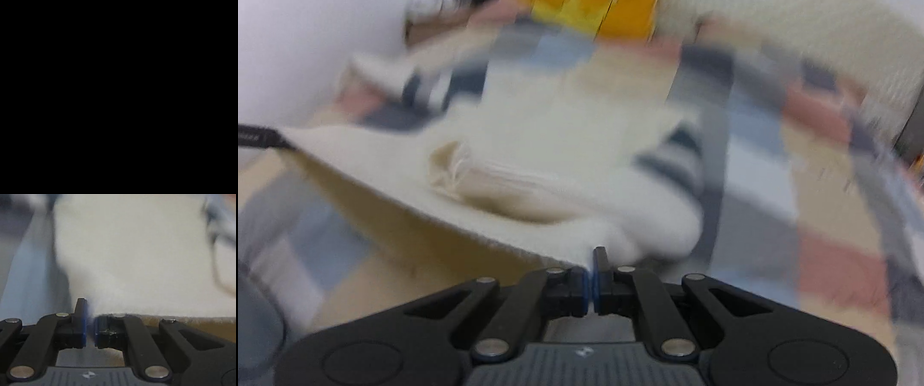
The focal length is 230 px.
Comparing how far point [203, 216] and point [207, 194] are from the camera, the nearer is point [203, 216].
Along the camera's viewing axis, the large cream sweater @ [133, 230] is 19.5 in out.
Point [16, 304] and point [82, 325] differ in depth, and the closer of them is point [82, 325].
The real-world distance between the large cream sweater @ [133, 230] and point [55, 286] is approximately 9.1 in.
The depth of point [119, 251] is 17.2 in.
